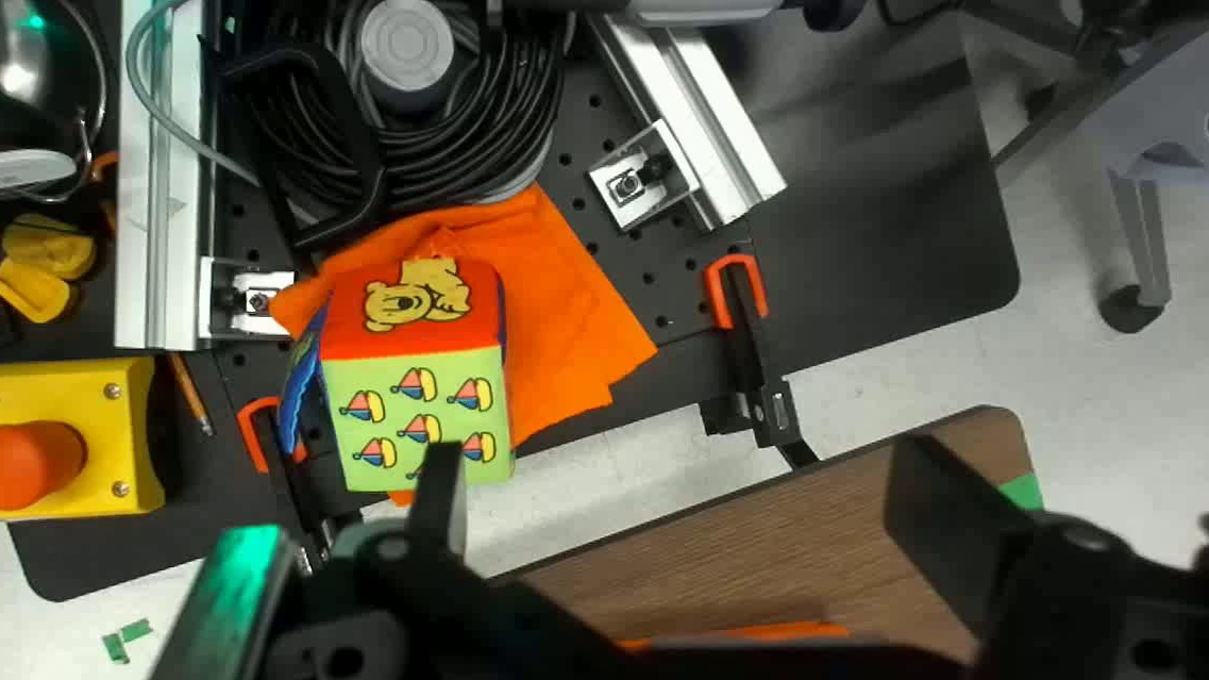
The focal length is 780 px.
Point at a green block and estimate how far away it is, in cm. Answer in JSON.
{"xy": [419, 400], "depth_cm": 36.0}
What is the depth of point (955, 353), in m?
1.254
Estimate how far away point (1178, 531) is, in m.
1.291
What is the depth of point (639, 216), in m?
0.450
